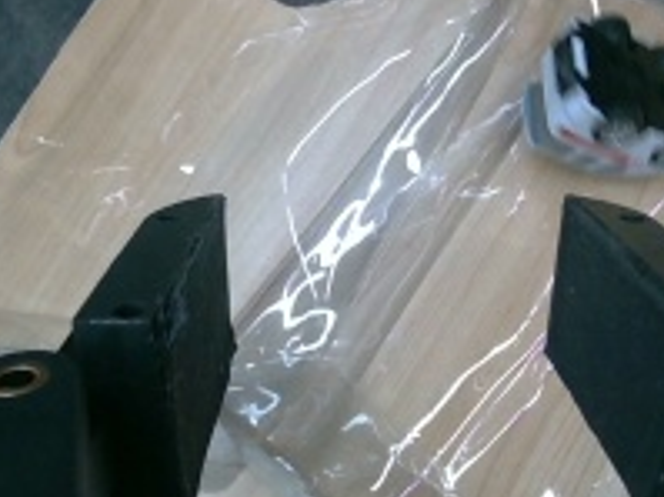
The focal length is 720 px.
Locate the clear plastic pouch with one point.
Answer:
[445,215]

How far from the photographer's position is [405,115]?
0.296m

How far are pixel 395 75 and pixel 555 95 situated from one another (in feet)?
0.253

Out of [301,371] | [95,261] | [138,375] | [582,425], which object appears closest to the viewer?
[138,375]

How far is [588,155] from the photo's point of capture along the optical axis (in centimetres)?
25.6

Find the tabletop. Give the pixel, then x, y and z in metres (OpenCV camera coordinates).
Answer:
(145,65), at (-0.084, -0.082, 0.330)

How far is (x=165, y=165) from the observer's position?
316 mm

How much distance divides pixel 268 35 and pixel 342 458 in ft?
0.597

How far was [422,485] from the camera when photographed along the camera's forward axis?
26.0cm

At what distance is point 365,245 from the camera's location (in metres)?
0.286

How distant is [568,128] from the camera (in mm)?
245

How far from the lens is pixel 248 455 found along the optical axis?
0.276 metres

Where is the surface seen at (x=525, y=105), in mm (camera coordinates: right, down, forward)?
(72, -53, 270)

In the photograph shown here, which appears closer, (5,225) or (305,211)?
(305,211)

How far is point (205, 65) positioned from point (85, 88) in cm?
5.9

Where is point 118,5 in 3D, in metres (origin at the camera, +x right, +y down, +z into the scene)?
(-0.099, -0.113, 0.341)

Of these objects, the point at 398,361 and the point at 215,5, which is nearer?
the point at 398,361

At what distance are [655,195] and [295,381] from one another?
0.503 ft

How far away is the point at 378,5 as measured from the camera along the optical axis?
311 mm
